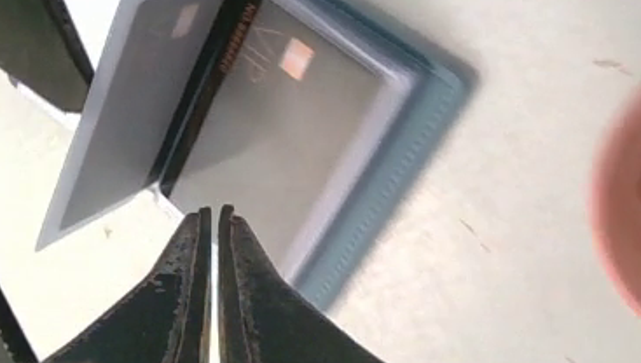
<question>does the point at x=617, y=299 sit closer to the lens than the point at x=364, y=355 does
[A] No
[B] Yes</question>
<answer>[A]</answer>
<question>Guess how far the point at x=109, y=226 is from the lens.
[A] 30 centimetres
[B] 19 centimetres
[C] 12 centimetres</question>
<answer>[A]</answer>
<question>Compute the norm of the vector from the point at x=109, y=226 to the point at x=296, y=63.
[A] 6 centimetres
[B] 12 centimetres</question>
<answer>[B]</answer>
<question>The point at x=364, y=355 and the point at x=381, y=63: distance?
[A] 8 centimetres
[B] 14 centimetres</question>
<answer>[B]</answer>
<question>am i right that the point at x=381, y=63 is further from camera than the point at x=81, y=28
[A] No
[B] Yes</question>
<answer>[A]</answer>
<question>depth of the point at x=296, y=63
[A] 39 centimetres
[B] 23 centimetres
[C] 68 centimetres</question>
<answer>[B]</answer>
